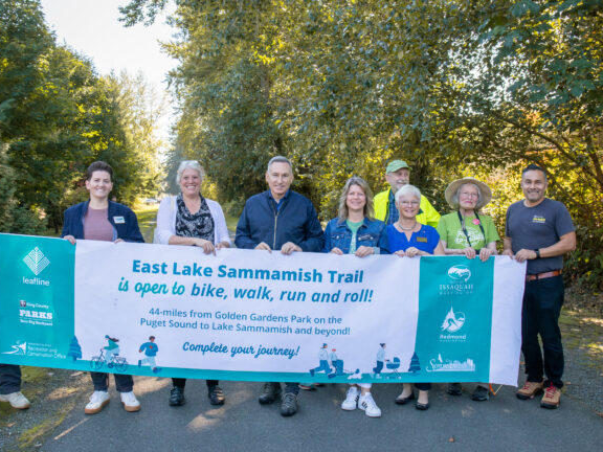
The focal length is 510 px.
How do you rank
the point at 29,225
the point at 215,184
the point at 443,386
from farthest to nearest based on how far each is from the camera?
the point at 215,184
the point at 29,225
the point at 443,386

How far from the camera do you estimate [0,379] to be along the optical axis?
440 centimetres

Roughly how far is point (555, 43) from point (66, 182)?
24407 mm

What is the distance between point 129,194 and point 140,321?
45.0 meters

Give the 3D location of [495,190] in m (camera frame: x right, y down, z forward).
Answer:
(4.52, -0.82, 12.15)

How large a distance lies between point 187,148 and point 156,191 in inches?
1272

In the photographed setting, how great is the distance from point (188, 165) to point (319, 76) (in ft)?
18.9

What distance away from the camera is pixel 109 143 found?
38090mm

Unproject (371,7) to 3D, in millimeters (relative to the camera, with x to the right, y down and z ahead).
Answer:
(1280, -4049, 9502)

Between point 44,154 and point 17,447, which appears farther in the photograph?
point 44,154

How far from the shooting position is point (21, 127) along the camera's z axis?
20.9m

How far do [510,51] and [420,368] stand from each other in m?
3.63

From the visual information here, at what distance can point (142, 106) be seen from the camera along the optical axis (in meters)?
56.4

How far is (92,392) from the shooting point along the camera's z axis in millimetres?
4785

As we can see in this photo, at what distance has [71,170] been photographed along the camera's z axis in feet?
94.5

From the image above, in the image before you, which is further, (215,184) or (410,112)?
(215,184)

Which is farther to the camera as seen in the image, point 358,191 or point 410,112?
point 410,112

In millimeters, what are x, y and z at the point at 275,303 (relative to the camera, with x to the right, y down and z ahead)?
(-229, 684, 4440)

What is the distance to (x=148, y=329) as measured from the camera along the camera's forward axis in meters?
4.35

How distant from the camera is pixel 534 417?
440cm

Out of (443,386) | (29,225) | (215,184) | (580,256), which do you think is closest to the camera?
(443,386)

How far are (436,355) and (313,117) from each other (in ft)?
19.8

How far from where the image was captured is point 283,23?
1361cm
